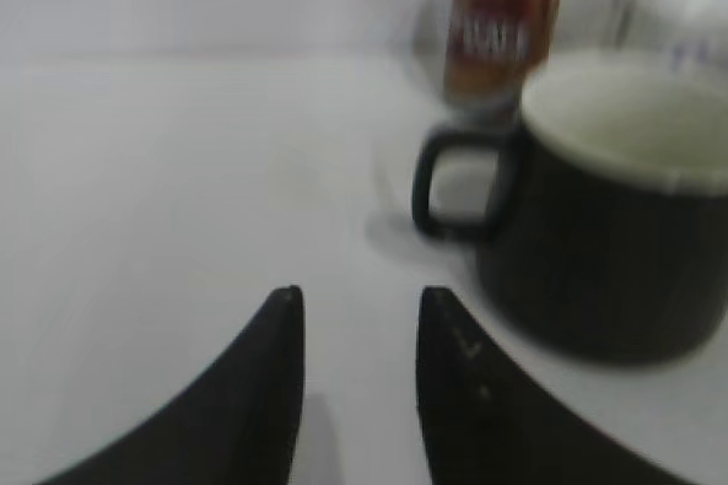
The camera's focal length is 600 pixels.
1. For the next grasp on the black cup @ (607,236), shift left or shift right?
Easy: right.
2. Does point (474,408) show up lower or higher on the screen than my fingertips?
In the picture, point (474,408) appears lower than the fingertips.
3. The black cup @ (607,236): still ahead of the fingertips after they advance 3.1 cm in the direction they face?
Yes.
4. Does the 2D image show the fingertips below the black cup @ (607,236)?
Yes.
